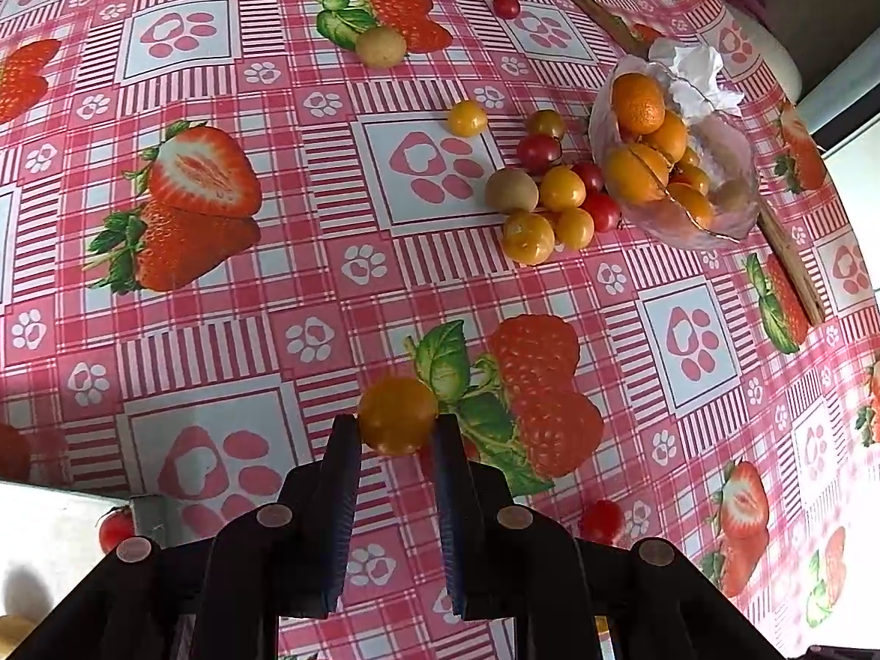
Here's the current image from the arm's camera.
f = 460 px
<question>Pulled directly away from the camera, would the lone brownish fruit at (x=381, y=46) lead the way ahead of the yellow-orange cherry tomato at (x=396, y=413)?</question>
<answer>yes</answer>
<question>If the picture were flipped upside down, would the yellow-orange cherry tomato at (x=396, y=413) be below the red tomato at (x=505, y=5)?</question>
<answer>no</answer>
